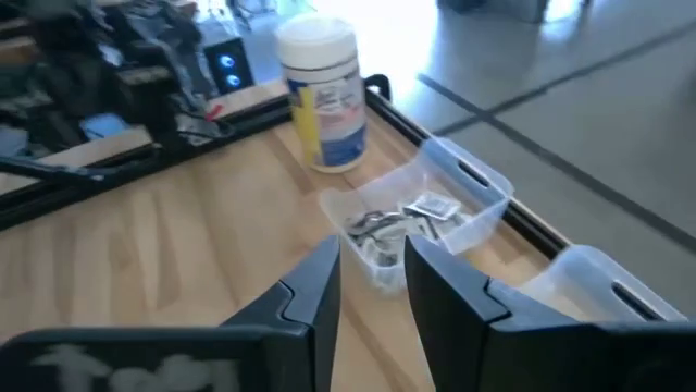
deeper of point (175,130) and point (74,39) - Point (175,130).
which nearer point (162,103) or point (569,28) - Point (162,103).
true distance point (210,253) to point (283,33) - 30cm.
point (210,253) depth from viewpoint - 48cm.
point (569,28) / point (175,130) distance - 318cm.
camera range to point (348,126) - 51cm.
